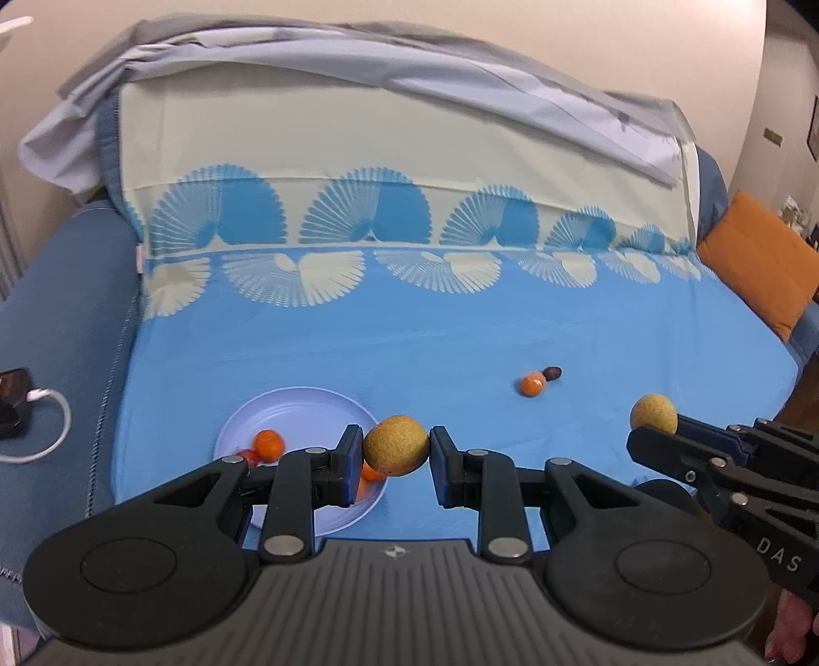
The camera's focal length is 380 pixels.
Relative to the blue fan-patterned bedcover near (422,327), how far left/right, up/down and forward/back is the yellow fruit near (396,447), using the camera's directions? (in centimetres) 4.0 centimeters left, 6.3 centimeters down, 49.9 centimeters back
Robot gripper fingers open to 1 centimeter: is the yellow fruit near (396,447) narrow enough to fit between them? no
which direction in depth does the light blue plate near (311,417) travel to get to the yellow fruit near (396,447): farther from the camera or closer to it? closer
